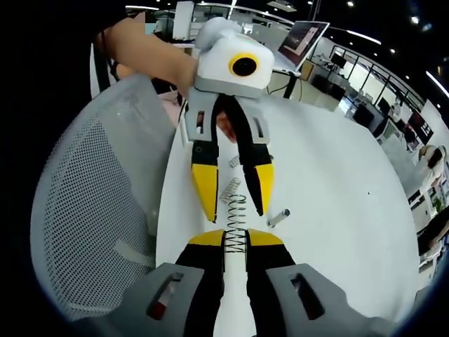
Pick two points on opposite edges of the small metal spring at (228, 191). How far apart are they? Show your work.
Physical size ≈ 5.2 cm
Edge pixels: (222, 201), (238, 179)
Size in pixels = √((238 - 222)² + (201 - 179)²) = 27 px
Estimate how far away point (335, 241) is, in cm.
22.7
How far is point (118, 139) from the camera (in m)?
0.18
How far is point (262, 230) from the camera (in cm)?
23.0
